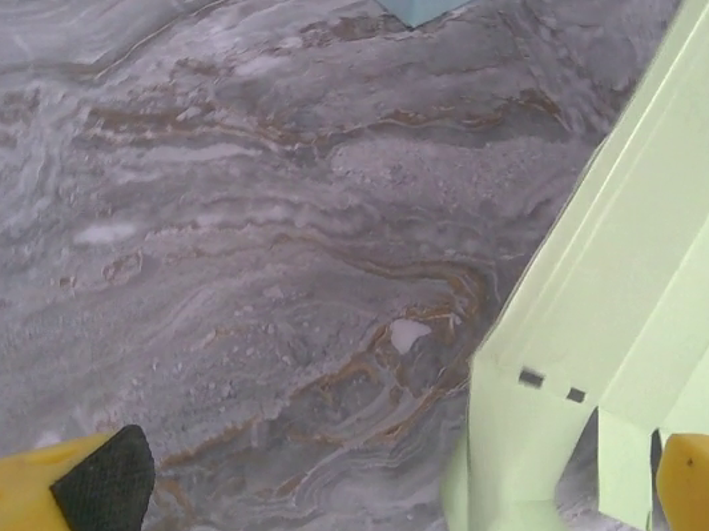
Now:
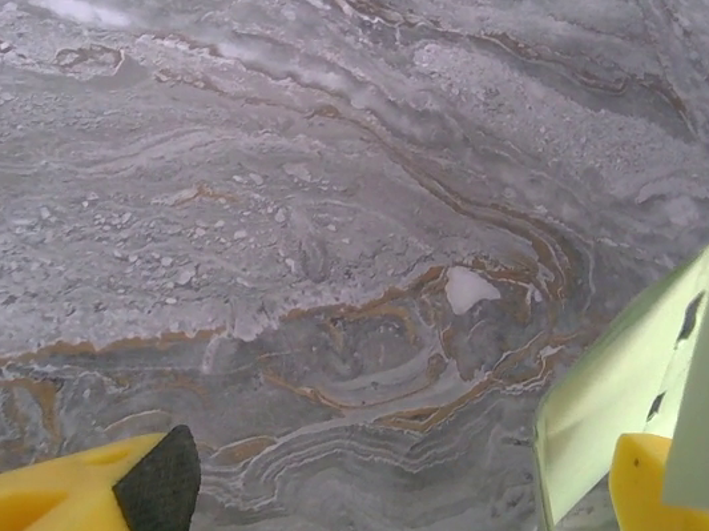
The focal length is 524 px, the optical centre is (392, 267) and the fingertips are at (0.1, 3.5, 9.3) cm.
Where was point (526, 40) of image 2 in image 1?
[414, 108]
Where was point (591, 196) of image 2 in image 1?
[487, 224]
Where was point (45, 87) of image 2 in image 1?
[104, 298]
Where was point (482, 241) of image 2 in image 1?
[410, 294]
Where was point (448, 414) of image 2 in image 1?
[410, 423]
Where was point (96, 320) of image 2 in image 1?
[185, 436]
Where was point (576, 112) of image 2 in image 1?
[465, 156]
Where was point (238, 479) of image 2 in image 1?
[292, 502]
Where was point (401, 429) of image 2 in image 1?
[381, 442]
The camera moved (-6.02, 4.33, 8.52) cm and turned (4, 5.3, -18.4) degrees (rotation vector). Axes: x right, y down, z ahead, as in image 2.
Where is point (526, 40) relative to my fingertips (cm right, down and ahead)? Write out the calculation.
Match in image 1: (414, 108)
Lens distortion: small
With the camera's turn undone = (414, 108) rotated by (-4, -5.3, 18.4) degrees = (409, 154)
Disparity in x = 409 - 526 = -117 px
Pixels from centre = 409 - 392 = 17 px
Depth = (focal length * move right - pixels from centre * move ahead) / disparity = (524 * (-6.02) - 17 * 8.52) / (-117) = (-3154.48 - 144.84) / (-117) = -3299.32 / (-117) = 28.2 cm
Right of the camera = (x - centre x) * depth / focal length = (526 - 392) * 28.2 / 524 = 7.2 cm
Down from the camera = (y - centre y) * depth / focal length = (40 - 267) * 28.2 / 524 = -12.2 cm
From the fingertips = (right, down, depth) - fingertips = (7.2, -12.2, 28.2) - (0.1, 3.5, 9.3) = (7.1, -15.7, 18.9) cm
Is that point where the fingertips would close? no
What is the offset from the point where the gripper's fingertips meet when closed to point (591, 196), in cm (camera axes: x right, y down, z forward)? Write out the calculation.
Match in image 1: (487, 224)
Lens distortion: small
With the camera's turn undone = (487, 224) rotated by (-4, -5.3, 18.4) degrees = (441, 284)
Disparity in x = 441 - 591 = -150 px
Pixels from centre = 441 - 392 = 49 px
Depth = (focal length * move right - pixels from centre * move ahead) / disparity = (524 * (-6.02) - 49 * 8.52) / (-150) = (-3154.48 - 417.48) / (-150) = -3571.96 / (-150) = 23.8 cm
Right of the camera = (x - centre x) * depth / focal length = (591 - 392) * 23.8 / 524 = 9.0 cm
Down from the camera = (y - centre y) * depth / focal length = (196 - 267) * 23.8 / 524 = -3.2 cm
From the fingertips = (right, down, depth) - fingertips = (9.0, -3.2, 23.8) - (0.1, 3.5, 9.3) = (8.9, -6.7, 14.5) cm
Is that point where the fingertips would close? no
